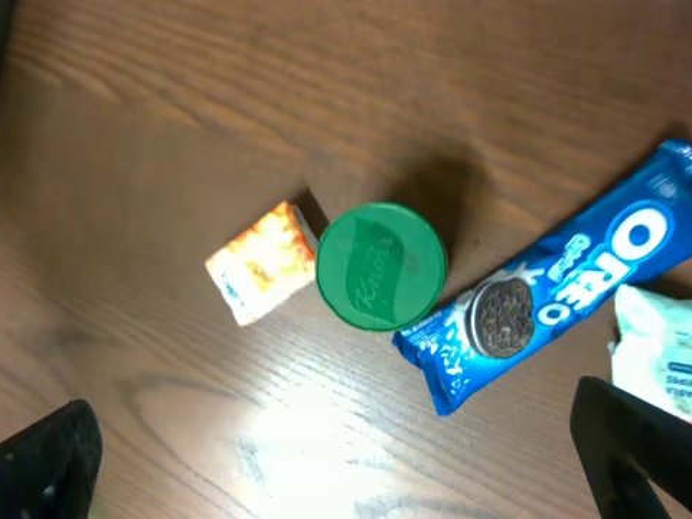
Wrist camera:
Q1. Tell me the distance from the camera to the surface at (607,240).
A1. Relative to the camera, the surface at (607,240) sits at a depth of 264 millimeters.

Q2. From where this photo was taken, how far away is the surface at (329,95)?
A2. The range from the camera to the surface at (329,95) is 324 millimeters.

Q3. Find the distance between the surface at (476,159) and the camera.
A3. The distance between the lens and the surface at (476,159) is 305 millimeters.

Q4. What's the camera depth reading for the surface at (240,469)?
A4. From the viewpoint of this photo, the surface at (240,469) is 348 millimeters away.

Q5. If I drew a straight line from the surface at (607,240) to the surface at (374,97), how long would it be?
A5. In the real scene, the surface at (607,240) and the surface at (374,97) are separated by 168 millimeters, point to point.

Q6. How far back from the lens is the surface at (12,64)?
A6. The distance from the camera to the surface at (12,64) is 381 millimeters.

